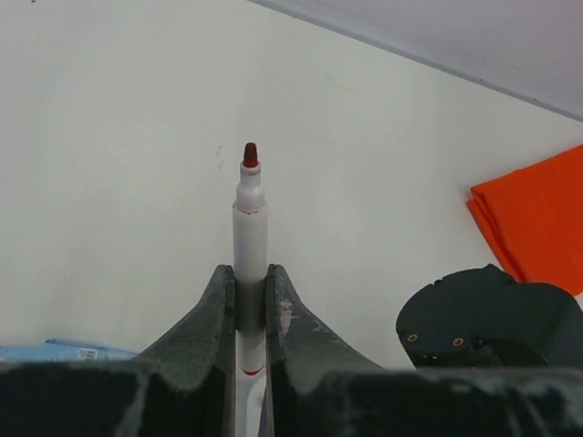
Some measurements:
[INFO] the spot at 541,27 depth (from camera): 617 mm
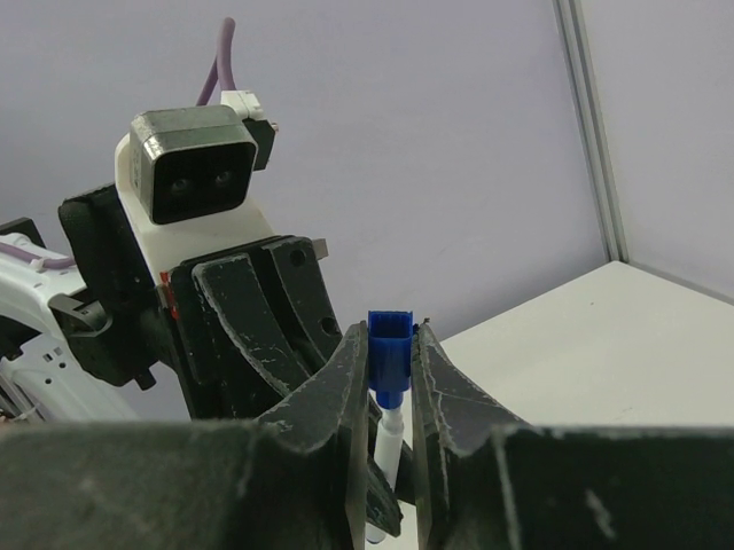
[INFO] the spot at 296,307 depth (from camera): 209 mm
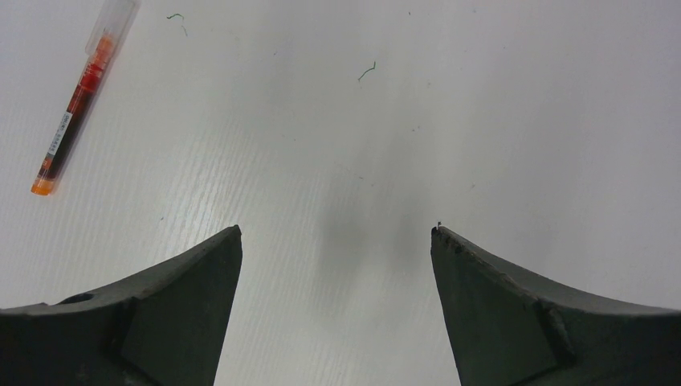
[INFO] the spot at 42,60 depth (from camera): 231 mm
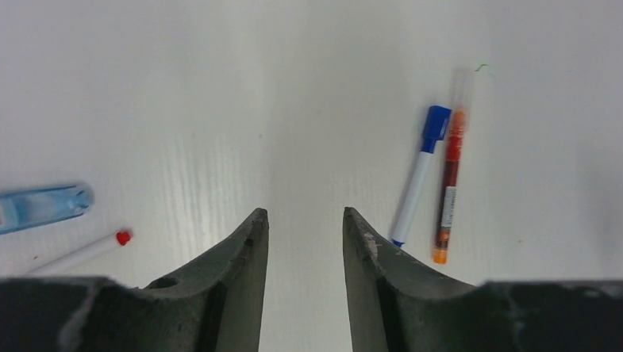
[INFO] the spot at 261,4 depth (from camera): 224 mm
